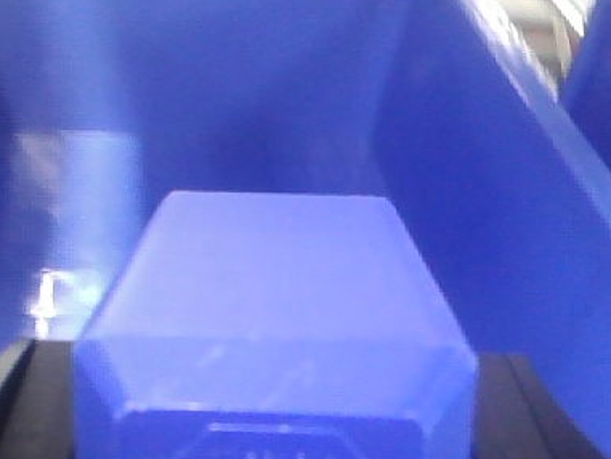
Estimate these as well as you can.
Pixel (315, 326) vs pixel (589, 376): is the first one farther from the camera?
No.
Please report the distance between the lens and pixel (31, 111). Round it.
Around 0.56 m.
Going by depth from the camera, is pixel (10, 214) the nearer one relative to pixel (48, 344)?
No.
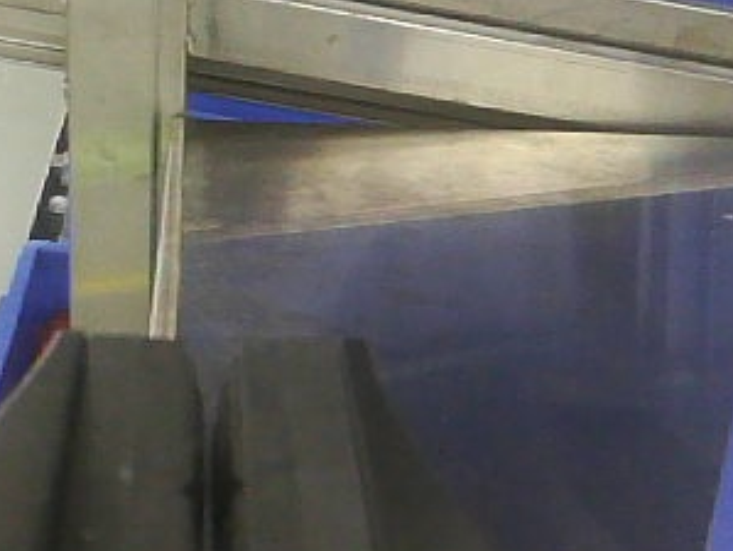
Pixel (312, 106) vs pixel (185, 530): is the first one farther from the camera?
Yes.
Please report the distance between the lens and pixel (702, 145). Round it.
Around 0.67 m.
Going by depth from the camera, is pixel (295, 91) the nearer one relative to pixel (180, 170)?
No.
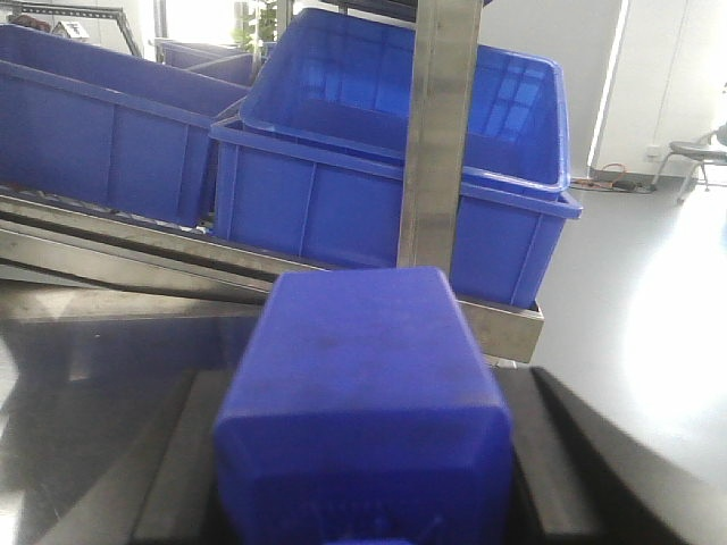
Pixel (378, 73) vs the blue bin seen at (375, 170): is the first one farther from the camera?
Yes.
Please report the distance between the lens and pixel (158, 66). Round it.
Around 0.94 m.
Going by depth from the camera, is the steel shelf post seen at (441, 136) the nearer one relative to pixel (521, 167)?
Yes.
